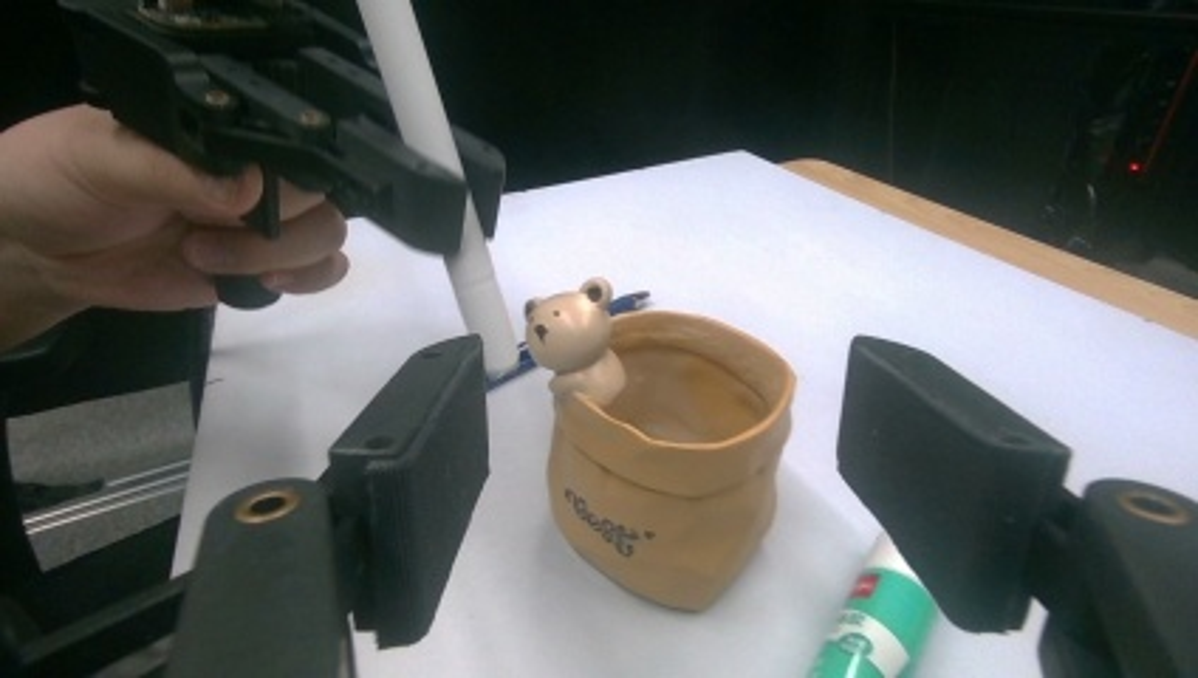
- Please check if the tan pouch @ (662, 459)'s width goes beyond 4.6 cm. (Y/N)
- Y
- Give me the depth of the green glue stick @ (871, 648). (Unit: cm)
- 17.3 cm
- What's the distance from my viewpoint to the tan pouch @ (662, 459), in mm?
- 173 mm
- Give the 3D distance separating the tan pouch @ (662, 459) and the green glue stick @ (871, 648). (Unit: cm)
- 8.0 cm
